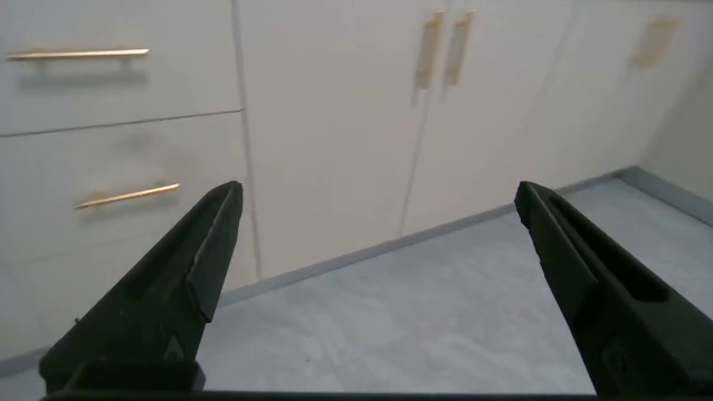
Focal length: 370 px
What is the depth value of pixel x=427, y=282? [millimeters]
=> It's roughly 1096 millimeters from the lens.
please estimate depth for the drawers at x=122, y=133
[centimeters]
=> It's roughly 55.9 centimeters from the lens.
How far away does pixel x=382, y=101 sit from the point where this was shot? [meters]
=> Looks like 0.783 meters.
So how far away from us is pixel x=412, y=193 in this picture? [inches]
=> It's 40.9 inches away.
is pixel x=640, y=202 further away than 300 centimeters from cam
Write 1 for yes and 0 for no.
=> 0
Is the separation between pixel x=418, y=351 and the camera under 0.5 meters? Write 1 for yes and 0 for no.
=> 0
